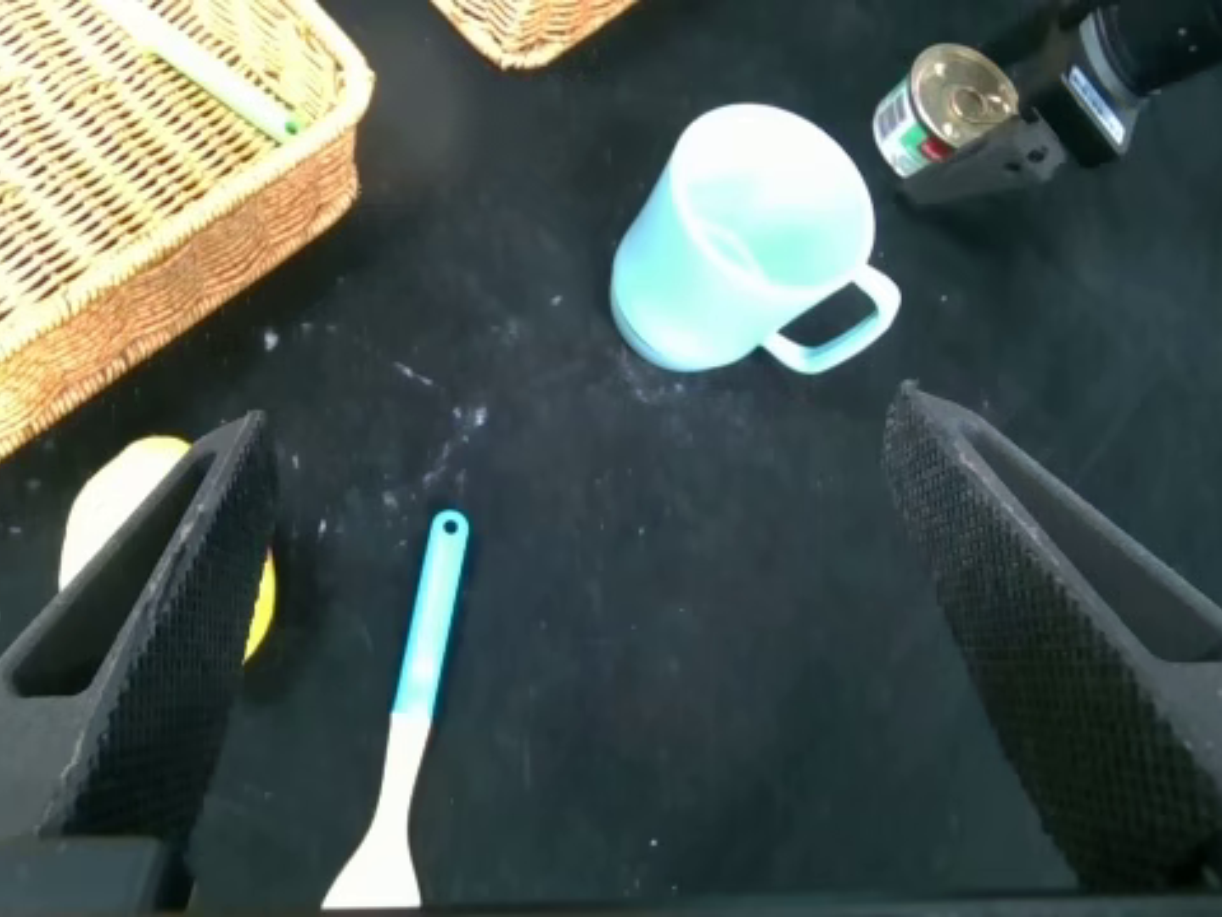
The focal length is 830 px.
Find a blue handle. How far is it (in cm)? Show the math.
Location: (446, 536)
Endpoints: (413, 710), (454, 513)
Span in pixels = √((454 - 413)² + (710 - 513)²) = 201 px
True span ≈ 7.4 cm
Distance from the camera = focal length × true span / span in pixels = 830 × 7.4 / 201 = 30.6 cm
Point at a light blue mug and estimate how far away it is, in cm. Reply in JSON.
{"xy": [793, 250], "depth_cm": 33.2}
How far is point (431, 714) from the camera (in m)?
0.30
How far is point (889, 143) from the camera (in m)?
0.43
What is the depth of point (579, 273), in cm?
37.9
